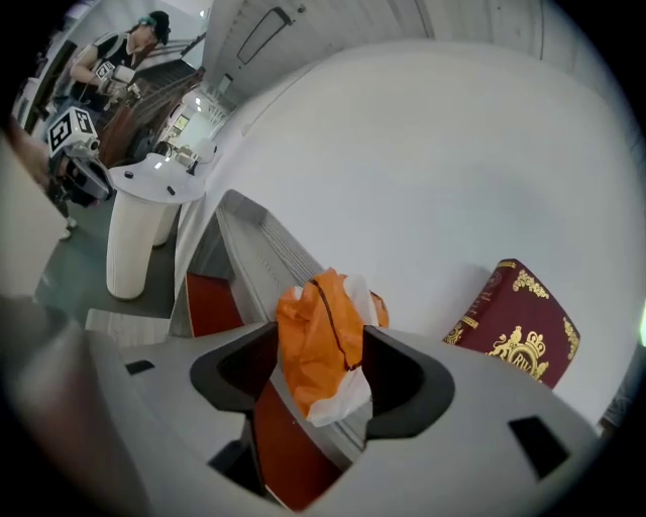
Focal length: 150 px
Compared to the surface at x=263, y=326, how much farther from the lens is the surface at x=352, y=119?
=> 26.1 centimeters.
Compared to the surface at x=267, y=367, how much farther from the lens is the surface at x=328, y=315?
=> 4.3 centimeters.
Compared to the surface at x=446, y=257, how much farther from the lens is the surface at x=234, y=225?
=> 11.8 centimeters.
The surface at x=385, y=137 is less than 20 centimeters from camera, true? Reply YES or NO.
=> NO.
Could you tell me how far apart the surface at x=352, y=119 and the surface at x=267, y=367 really are?
=> 53.5 centimeters.
how far is it the surface at x=263, y=326 to the surface at x=328, y=315
=> 5.6 centimeters.
need distance the surface at x=234, y=225 to the surface at x=385, y=137
=> 38.0 centimeters.
